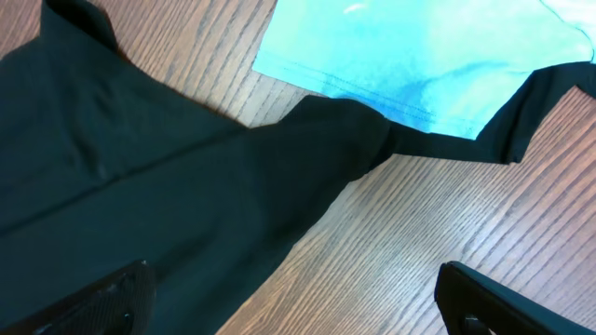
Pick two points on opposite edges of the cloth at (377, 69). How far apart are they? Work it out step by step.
Real size ~ 20.6 cm
Edges: (253, 69), (536, 69)
Apparent size = 536 - 253 = 283 px
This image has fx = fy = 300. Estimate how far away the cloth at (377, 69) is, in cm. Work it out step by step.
Distance = focal length * real size / apparent size = 300 * 20.6 / 283 = 21.8 cm
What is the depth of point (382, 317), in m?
0.273
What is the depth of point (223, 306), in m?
0.283
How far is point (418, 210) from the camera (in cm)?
24.9
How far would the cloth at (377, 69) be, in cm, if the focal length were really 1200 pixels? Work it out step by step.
Distance = focal length * real size / apparent size = 1200 * 20.6 / 283 = 87.3 cm
